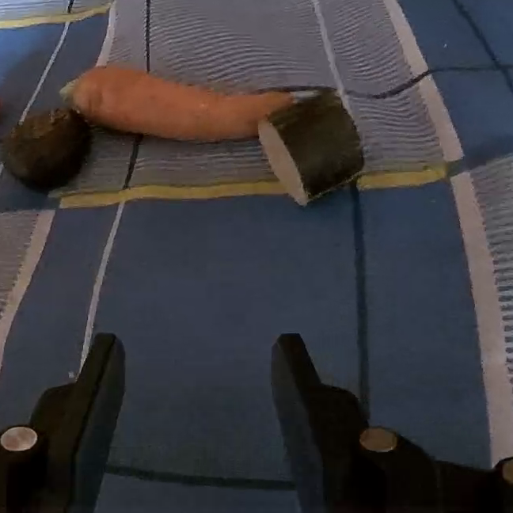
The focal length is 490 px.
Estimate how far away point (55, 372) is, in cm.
15.9
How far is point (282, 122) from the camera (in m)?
0.160
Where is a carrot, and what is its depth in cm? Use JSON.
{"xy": [117, 98], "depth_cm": 20.7}
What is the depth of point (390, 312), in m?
0.142
